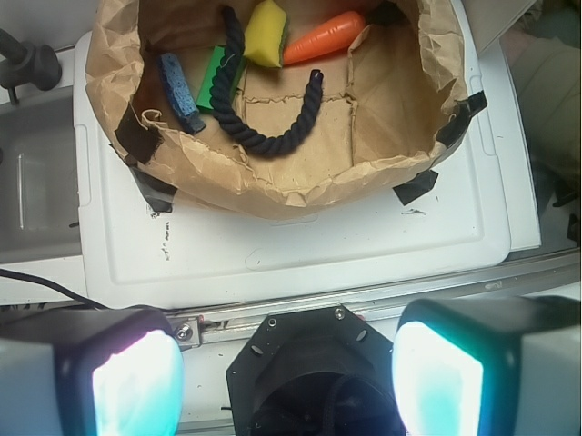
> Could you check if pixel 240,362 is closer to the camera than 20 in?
yes
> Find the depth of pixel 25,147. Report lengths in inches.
12.5
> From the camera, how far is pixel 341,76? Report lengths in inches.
11.5
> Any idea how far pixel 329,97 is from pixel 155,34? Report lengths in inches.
6.9
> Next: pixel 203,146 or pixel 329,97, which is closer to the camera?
pixel 203,146
